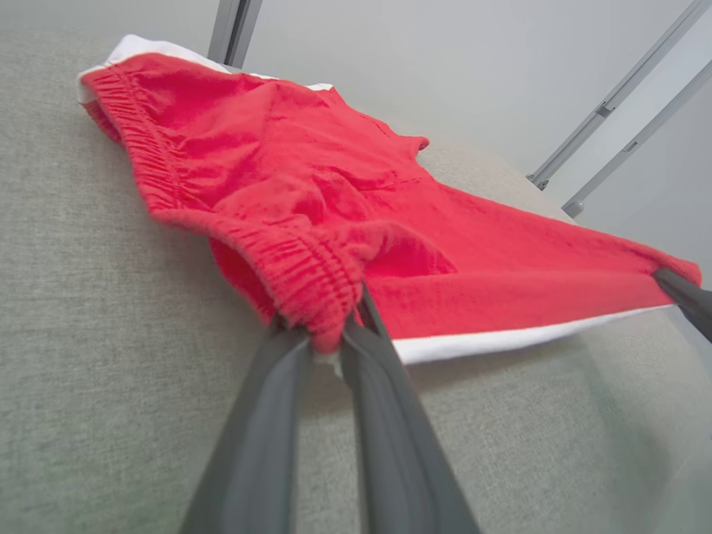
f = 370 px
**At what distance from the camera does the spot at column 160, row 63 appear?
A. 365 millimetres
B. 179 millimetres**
B.

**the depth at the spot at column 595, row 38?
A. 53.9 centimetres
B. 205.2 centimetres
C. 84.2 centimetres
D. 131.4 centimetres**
C.

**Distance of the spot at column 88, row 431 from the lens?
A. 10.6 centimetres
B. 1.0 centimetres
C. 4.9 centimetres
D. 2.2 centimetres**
A.

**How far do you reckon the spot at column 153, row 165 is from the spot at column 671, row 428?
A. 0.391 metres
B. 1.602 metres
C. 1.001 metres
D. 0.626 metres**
A.

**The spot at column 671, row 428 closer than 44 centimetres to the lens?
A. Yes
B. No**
A.

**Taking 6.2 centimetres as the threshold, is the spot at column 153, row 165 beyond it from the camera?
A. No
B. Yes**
B.

